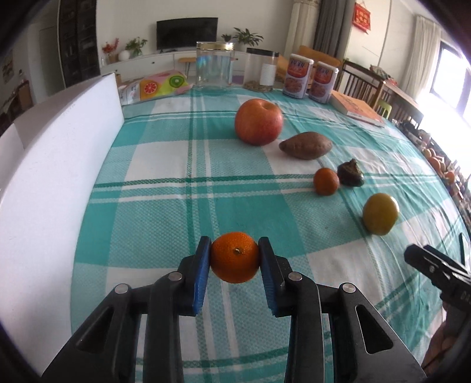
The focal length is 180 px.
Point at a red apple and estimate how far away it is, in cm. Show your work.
Pixel: (259, 118)
Edge pixels: (235, 114), (281, 130)
Size in the image = √((281 - 235)² + (130 - 114)²) = 49 px
Real size ≈ 6.4 cm
Distance = focal length · real size / size in the image = 180 · 6.4 / 49 = 23.5 cm
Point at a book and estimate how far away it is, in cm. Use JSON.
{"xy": [353, 108], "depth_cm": 40.6}
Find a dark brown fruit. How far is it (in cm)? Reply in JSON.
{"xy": [308, 145], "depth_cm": 21.5}
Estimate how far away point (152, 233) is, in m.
0.150
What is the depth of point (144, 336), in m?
0.087
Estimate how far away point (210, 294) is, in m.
0.122
